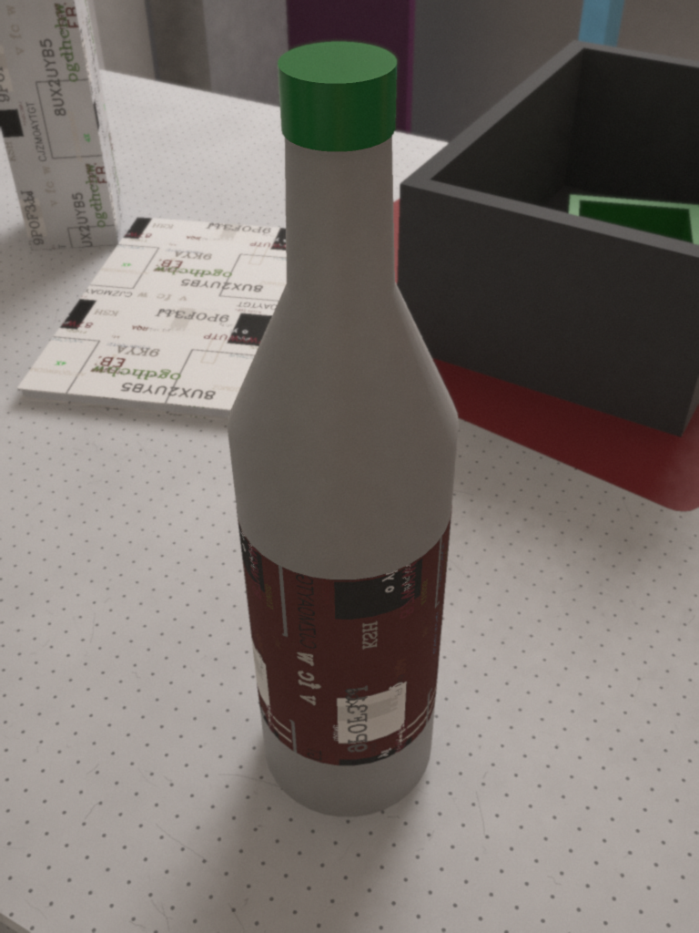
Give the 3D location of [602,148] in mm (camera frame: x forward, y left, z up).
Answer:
(820, -213, 266)

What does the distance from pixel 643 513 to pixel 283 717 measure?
0.27 m

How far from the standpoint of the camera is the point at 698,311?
1.798ft

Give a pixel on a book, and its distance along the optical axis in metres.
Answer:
[167,321], 0.688 metres

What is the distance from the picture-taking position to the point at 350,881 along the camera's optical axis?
1.297ft

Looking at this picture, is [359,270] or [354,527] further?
[354,527]

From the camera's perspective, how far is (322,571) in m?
0.32

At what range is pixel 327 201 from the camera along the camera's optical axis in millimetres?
255

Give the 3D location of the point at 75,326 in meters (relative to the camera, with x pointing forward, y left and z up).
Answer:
(0.684, 0.191, 0.098)

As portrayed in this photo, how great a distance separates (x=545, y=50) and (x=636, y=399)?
2.98 m

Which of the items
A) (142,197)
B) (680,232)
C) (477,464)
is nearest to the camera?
(477,464)

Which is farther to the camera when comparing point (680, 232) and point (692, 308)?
point (680, 232)

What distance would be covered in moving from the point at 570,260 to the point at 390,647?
1.026ft

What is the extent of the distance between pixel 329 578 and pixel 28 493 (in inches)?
12.26

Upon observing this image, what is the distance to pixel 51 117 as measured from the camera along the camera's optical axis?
71.7cm

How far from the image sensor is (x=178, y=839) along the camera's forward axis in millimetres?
409

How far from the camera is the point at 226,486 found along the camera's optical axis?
0.57 metres

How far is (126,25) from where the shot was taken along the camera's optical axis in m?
1.91
